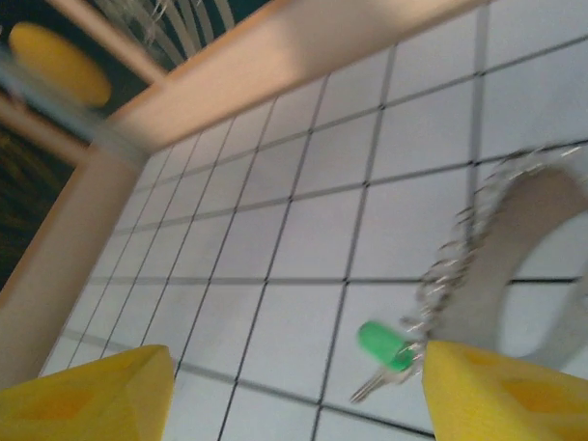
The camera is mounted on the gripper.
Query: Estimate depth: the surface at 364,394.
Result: Roughly 27 centimeters.
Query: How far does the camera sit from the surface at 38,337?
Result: Maybe 69 centimeters.
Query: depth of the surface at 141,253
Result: The camera is 63 centimeters from the surface at 141,253.
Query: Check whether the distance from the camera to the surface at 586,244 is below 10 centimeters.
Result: no
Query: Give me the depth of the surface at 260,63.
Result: 56 centimeters from the camera.
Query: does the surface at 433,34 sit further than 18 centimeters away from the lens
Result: yes
